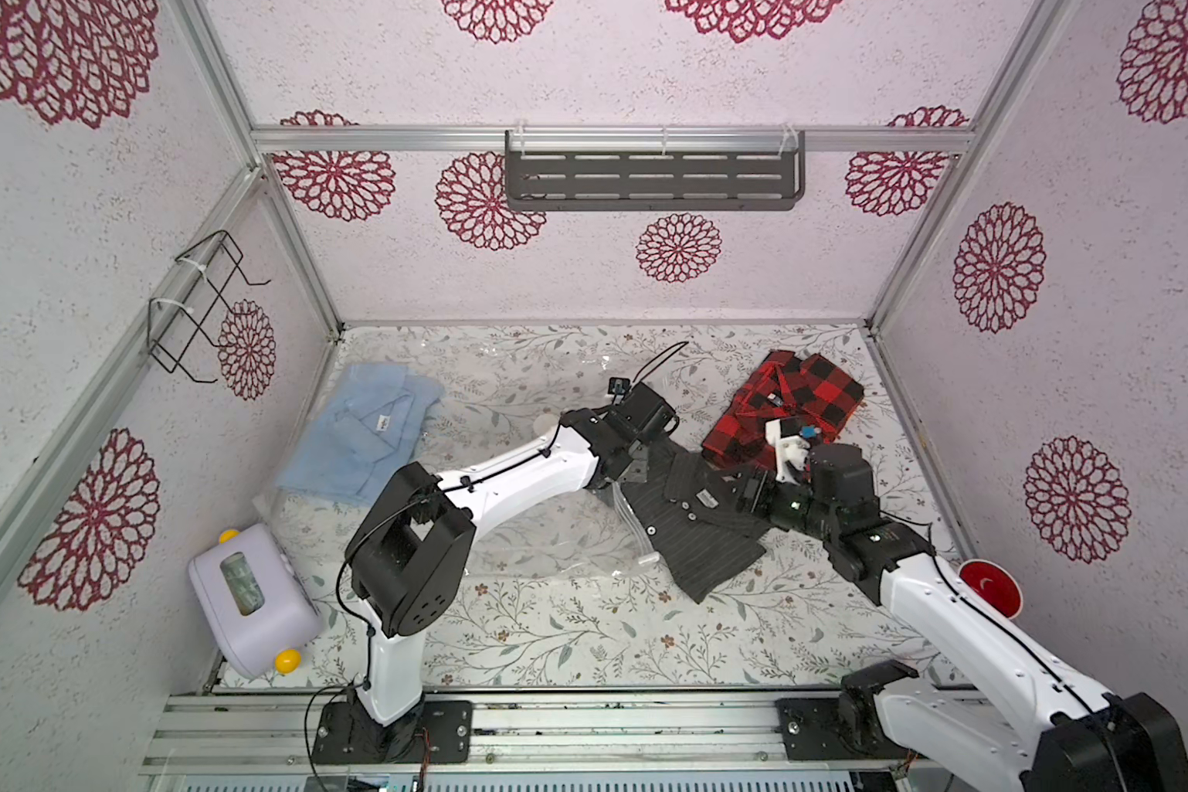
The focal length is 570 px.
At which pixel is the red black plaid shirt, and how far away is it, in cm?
(814, 384), 108.9 cm
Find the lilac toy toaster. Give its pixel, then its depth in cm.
(257, 611), 75.6 cm
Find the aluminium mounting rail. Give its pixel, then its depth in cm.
(561, 736), 76.6 cm
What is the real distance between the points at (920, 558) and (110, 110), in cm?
103.5
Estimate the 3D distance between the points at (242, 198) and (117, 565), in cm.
55.3
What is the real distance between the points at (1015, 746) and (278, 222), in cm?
123.1
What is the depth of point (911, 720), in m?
0.595
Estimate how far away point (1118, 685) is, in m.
0.735
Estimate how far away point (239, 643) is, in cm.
74.1
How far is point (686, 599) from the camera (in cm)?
85.7
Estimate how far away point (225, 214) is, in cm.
87.9
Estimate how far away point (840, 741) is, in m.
0.742
